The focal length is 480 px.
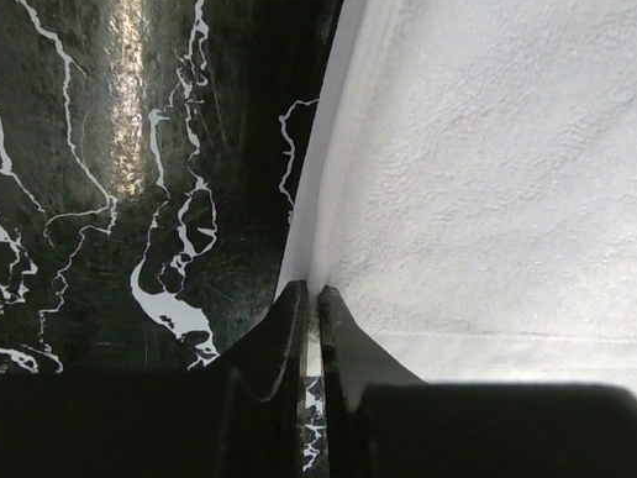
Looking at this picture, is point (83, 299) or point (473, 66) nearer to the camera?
point (473, 66)

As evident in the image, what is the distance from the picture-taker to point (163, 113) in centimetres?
12.3

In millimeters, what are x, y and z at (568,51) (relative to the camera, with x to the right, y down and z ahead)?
(66, -50, 125)

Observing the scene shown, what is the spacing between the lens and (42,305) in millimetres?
153

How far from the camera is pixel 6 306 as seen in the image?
0.15m

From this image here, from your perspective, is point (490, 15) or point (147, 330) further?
point (147, 330)

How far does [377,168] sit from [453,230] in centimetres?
3.4

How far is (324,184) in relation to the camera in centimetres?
13.9

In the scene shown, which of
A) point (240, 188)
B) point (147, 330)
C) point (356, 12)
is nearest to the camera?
point (356, 12)

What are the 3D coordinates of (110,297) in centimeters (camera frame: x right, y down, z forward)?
(-6.7, 1.9, 15.4)

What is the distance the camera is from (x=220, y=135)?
0.421 ft

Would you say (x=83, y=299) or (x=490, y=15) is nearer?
(x=490, y=15)

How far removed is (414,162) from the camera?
5.44 inches

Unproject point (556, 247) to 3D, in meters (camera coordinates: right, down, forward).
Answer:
(0.079, 0.003, 0.158)

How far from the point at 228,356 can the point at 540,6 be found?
0.11 meters

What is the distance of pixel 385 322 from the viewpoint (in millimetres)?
171

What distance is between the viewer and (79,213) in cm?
13.7

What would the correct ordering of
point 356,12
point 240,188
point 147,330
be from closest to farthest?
point 356,12 → point 240,188 → point 147,330

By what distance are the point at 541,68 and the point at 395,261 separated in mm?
69

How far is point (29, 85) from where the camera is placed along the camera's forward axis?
116 mm

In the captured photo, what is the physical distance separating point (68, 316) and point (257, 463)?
12.7 cm

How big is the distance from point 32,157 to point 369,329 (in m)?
0.12
